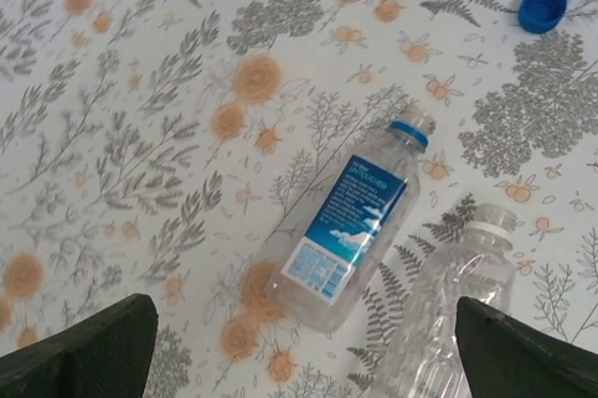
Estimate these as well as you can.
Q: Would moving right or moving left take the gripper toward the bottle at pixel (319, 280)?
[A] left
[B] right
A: [B] right
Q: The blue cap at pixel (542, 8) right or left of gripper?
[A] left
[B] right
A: [B] right
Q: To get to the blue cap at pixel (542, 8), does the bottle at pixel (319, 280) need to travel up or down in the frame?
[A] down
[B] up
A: [B] up
